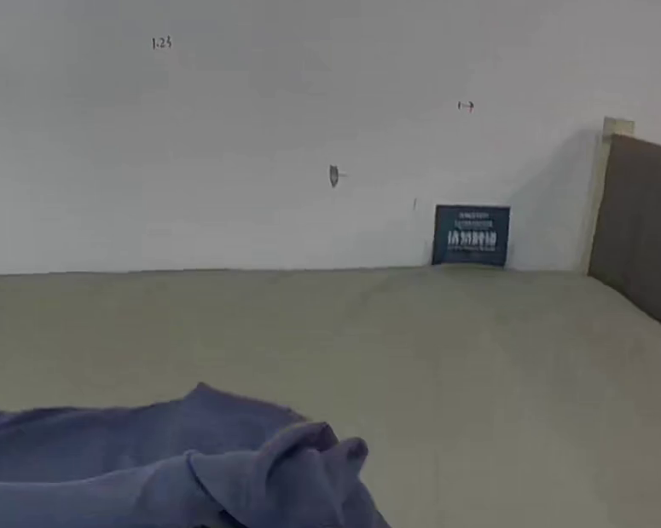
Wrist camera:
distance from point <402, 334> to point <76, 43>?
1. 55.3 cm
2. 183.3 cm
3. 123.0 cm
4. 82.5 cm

4. 82.5 cm

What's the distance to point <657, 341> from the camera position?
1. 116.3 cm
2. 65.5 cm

2. 65.5 cm

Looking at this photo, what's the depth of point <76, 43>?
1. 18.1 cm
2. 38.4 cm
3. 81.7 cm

3. 81.7 cm

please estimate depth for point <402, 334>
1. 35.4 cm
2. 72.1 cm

2. 72.1 cm

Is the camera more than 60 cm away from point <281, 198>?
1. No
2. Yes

2. Yes

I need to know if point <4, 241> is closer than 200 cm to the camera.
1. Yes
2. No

1. Yes

